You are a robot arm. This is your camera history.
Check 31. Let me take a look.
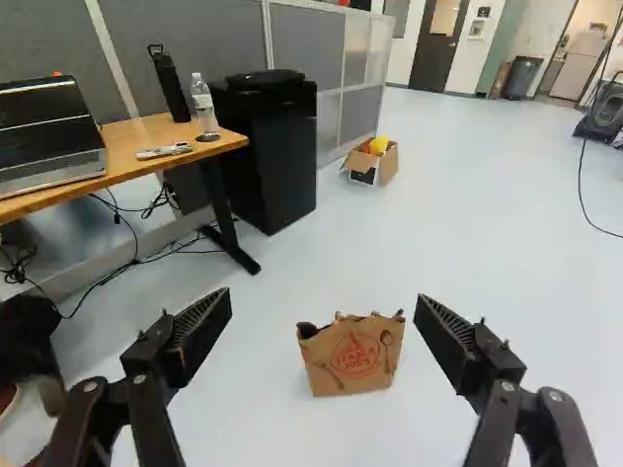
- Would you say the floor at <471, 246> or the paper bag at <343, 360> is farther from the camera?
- The floor.
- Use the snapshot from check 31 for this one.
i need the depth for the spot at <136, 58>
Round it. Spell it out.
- One hundred ten centimetres.
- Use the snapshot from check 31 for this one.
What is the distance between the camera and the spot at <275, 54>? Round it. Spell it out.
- One hundred fifty-two centimetres.
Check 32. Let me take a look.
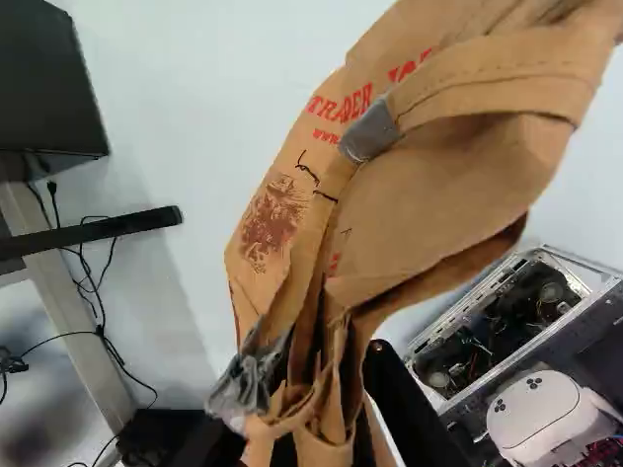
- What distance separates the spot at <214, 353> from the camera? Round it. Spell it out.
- Ninety-six centimetres.
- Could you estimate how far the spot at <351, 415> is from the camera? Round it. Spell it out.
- Nine centimetres.
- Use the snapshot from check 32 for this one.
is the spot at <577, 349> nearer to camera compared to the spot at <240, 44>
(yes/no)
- Yes.
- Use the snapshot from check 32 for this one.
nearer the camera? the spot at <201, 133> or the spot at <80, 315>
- The spot at <201, 133>.
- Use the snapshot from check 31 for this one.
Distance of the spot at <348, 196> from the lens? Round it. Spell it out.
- One hundred ninety-seven centimetres.
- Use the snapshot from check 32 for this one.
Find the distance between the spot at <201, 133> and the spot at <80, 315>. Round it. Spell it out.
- Ninety-four centimetres.
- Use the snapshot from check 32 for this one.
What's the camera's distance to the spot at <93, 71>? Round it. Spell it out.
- Eighty centimetres.
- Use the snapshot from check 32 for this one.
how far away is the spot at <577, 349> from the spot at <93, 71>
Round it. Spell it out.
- One hundred forty-seven centimetres.
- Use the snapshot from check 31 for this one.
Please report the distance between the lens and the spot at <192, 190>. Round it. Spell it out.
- One hundred forty-eight centimetres.
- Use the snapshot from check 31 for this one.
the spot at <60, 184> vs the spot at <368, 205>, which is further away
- The spot at <368, 205>.
